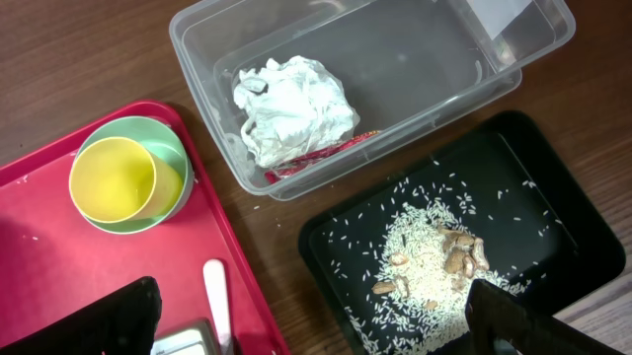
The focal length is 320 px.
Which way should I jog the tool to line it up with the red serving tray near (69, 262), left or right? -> left
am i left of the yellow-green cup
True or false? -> false
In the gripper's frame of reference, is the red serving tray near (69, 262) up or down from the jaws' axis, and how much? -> 0.160 meters down
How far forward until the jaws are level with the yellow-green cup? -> 0.219 meters
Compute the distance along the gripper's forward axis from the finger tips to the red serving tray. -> 0.204 meters
